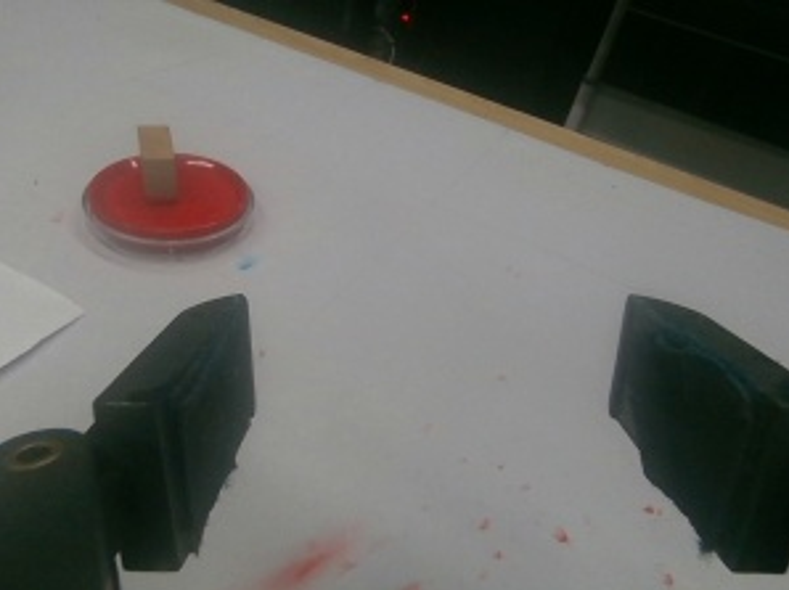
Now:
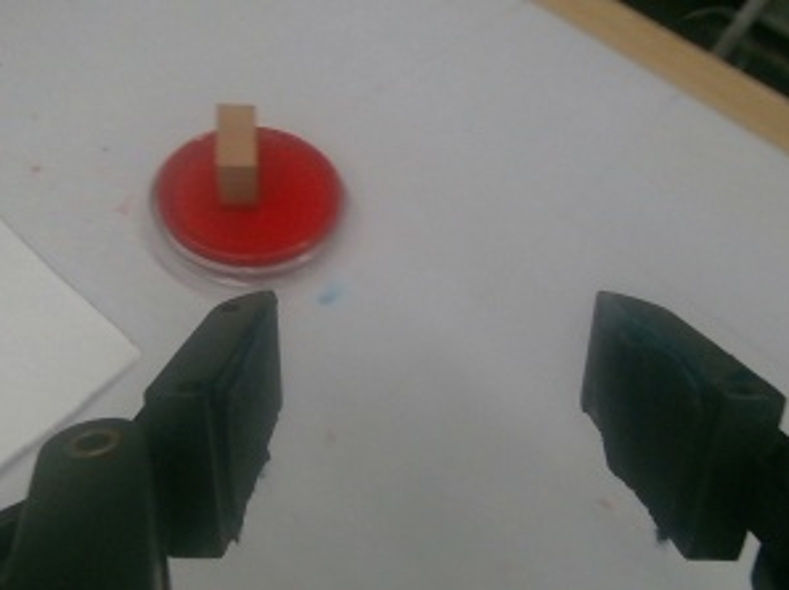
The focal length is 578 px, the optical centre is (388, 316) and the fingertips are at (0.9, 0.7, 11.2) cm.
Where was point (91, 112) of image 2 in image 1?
[20, 158]
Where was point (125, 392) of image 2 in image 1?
[74, 340]
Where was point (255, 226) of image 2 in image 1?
[177, 214]
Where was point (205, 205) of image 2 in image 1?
[132, 200]
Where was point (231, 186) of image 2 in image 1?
[156, 179]
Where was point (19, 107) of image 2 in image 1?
out of view
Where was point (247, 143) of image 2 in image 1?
[166, 151]
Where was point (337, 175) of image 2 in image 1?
[242, 181]
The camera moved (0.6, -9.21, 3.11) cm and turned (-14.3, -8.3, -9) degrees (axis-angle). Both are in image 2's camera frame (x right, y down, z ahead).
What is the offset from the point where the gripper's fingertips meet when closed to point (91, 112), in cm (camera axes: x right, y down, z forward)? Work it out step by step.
Match in image 1: (20, 158)
Lens distortion: small
With the camera's turn undone = (20, 158) rotated by (14.3, 8.3, 9) degrees = (135, -46)
Parallax in y = -46 - 112 = -158 px
Pixels from centre = -46 - 316 = -362 px
Depth = (focal length * move down - pixels from centre * move ahead) / parallax = (578 * (-9.21) - (-362) * 3.11) / (-158) = (-5323.38 - (-1125.82)) / (-158) = -4197.56 / (-158) = 26.6 cm
Right of the camera ~ -13.8 cm
Down from the camera ~ -9.5 cm
Offset = (right, down, depth) - fingertips = (-13.8, -9.5, 26.6) - (0.9, 0.7, 11.2) = (-14.7, -10.2, 15.4) cm
Would the fingertips close on that exact spot? no
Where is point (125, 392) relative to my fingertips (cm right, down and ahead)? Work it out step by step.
Match in image 1: (74, 340)
Lens distortion: small
With the camera's turn undone = (74, 340) rotated by (14.3, 8.3, 9) degrees = (179, 156)
Parallax in y = 156 - 392 = -236 px
Pixels from centre = 156 - 316 = -160 px
Depth = (focal length * move down - pixels from centre * move ahead) / parallax = (578 * (-9.21) - (-160) * 3.11) / (-236) = (-5323.38 - (-497.6)) / (-236) = -4825.78 / (-236) = 20.4 cm
Right of the camera = (x - centre x) * depth / focal length = (125 - 388) * 20.4 / 578 = -9.3 cm
Down from the camera = (y - centre y) * depth / focal length = (392 - 316) * 20.4 / 578 = 2.7 cm
Offset = (right, down, depth) - fingertips = (-9.3, 2.7, 20.4) - (0.9, 0.7, 11.2) = (-10.2, 2.0, 9.2) cm
Would the fingertips close on that exact spot? no
